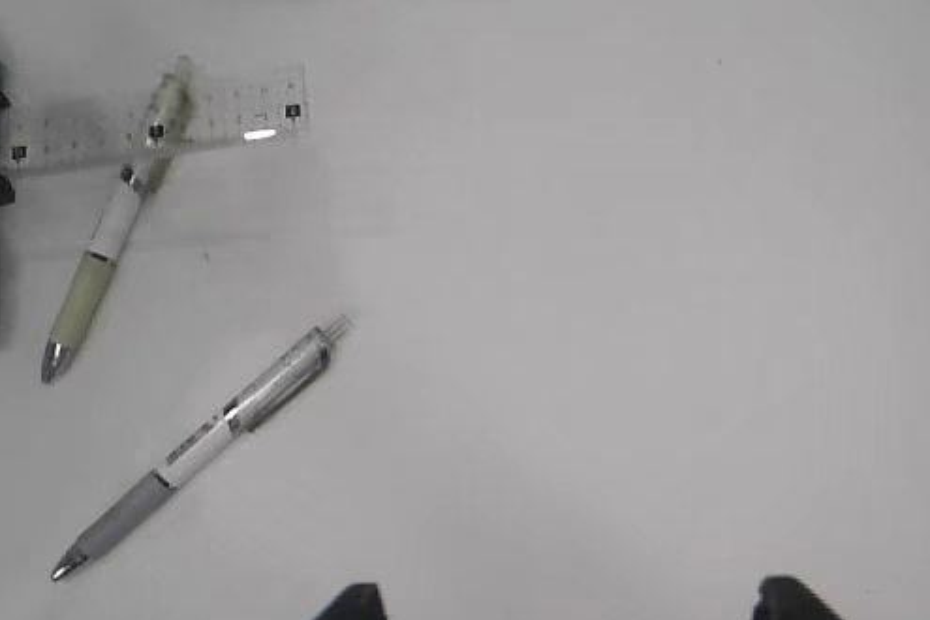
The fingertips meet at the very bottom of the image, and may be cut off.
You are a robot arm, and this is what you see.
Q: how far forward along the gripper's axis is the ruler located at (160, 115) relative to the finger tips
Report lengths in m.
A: About 0.320 meters.
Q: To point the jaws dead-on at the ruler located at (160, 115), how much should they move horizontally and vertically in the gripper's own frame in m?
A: Left by 0.167 meters, up by 0.025 meters.
